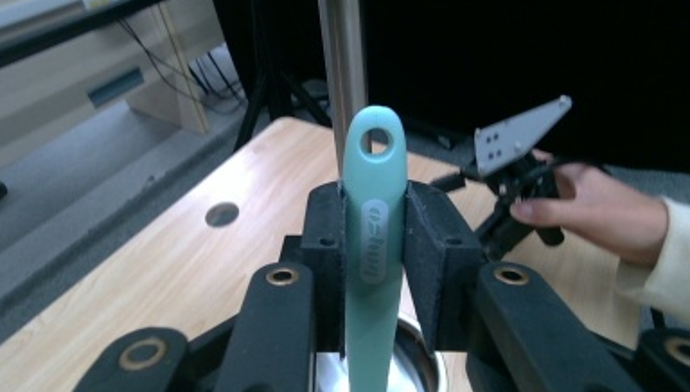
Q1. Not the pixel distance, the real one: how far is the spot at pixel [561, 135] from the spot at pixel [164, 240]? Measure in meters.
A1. ~1.221 meters

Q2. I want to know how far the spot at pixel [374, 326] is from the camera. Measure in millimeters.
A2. 135 millimeters.

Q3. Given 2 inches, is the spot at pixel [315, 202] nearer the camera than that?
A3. No.

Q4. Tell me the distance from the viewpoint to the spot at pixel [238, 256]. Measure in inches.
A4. Looks like 20.0 inches.

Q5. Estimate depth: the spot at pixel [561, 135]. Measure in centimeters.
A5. About 126.4 centimeters from the camera.

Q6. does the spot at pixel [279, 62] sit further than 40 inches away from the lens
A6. Yes.

